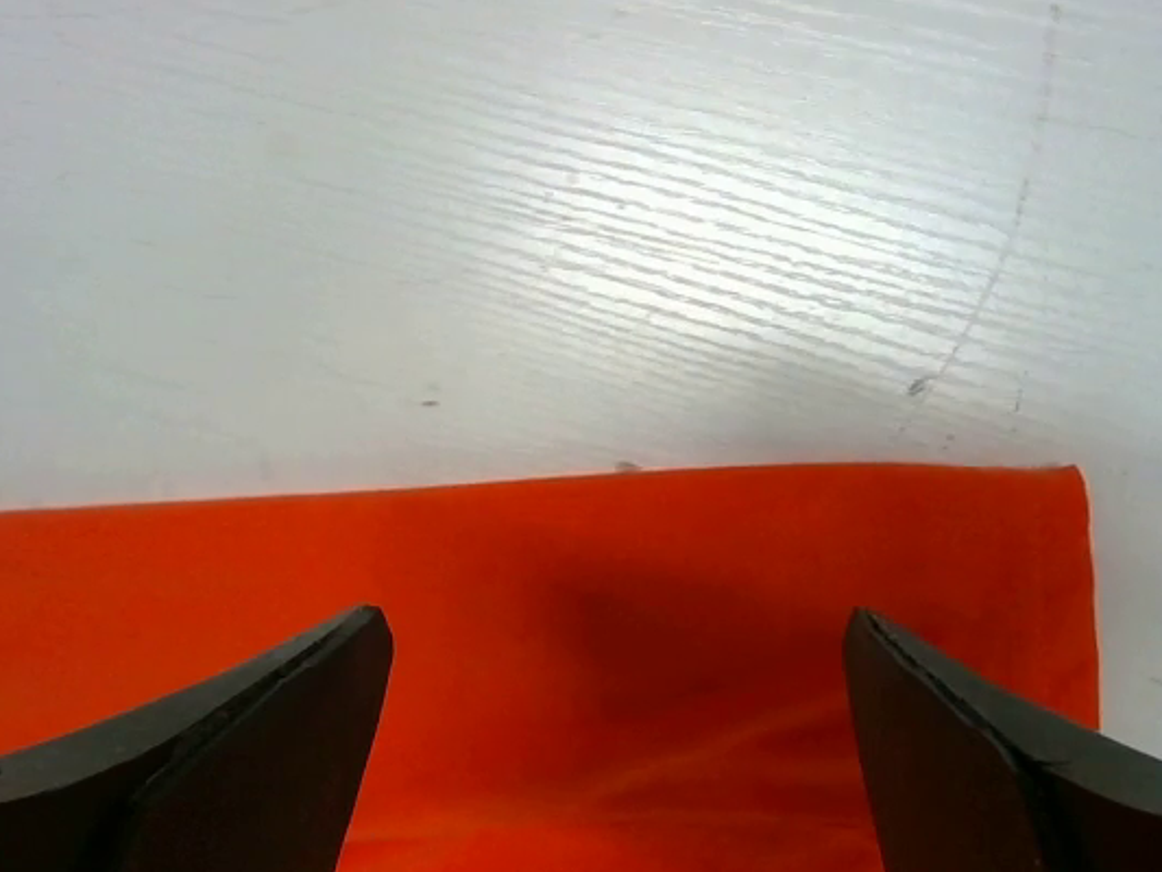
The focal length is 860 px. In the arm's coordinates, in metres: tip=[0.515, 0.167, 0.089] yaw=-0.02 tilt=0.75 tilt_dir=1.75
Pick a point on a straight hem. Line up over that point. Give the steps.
Straight hem: pixel (694, 476)
Going straight down, the gripper lands at: (673, 556)
Gap right in the picture ≈ 0.005 m
Gap up in the picture ≈ 0.020 m
Picture right, in the arm's axes = (cos(yaw), sin(yaw)) = (cos(-0.02), sin(-0.02)) = (1.000, -0.020)
Picture up, in the arm's axes = (-sin(yaw), cos(yaw)) = (0.020, 1.000)
Move = gap right × picture right + gap up × picture up = 0.005 × (1.000, -0.020) + 0.020 × (0.020, 1.000) = (0.005, 0.020) m
Target = tip + move = (0.515, 0.167) + (0.005, 0.020) = (0.520, 0.187) m
Length of the move = √(0.005² + 0.020²) = 0.021 m
Lined up already (within 0.02 m)? 0.021 ≥ 0.02, so no
